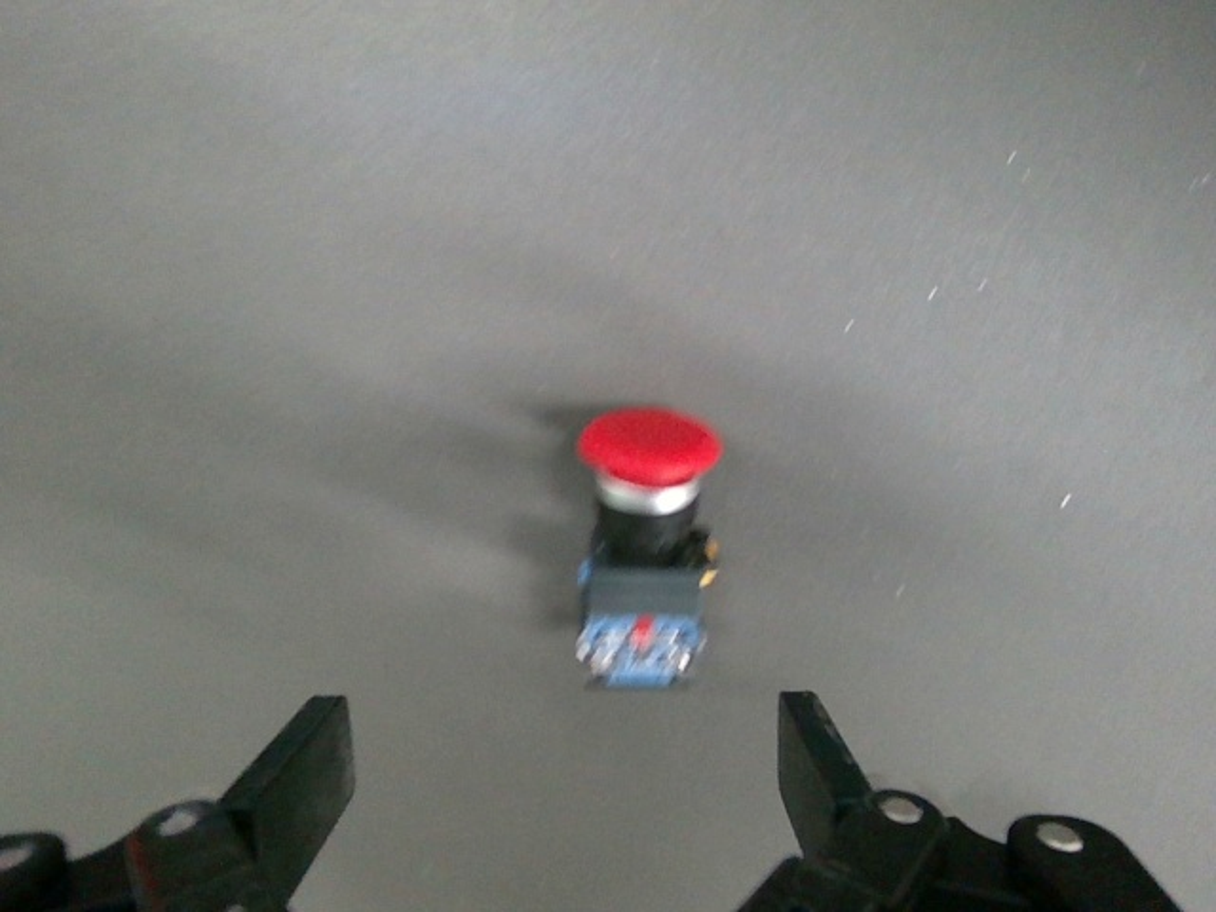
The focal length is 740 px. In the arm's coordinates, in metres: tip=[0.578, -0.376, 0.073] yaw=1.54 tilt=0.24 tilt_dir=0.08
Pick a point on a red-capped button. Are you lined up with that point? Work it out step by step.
Red-capped button: pixel (646, 532)
Where the gripper would land: (572, 619)
Offset right in the picture ≈ 0.021 m
Offset up in the picture ≈ 0.027 m
Picture right, in the arm's axes = (cos(yaw), sin(yaw)) = (cos(1.54), sin(1.54)) = (0.031, 1.000)
Picture up, in the arm's axes = (-sin(yaw), cos(yaw)) = (-1.000, 0.031)
Move = offset right * picture right + offset up * picture up = 0.021 * (0.031, 1.000) + 0.027 * (-1.000, 0.031) = (-0.026, 0.022) m
Target = tip + move = (0.578, -0.376) + (-0.026, 0.022) = (0.552, -0.354) m
Distance to move = sqrt((-0.026)^2 + 0.022^2) = 0.034 m
Lined up (within 0.02 m)? 0.034 >= 0.02, so no
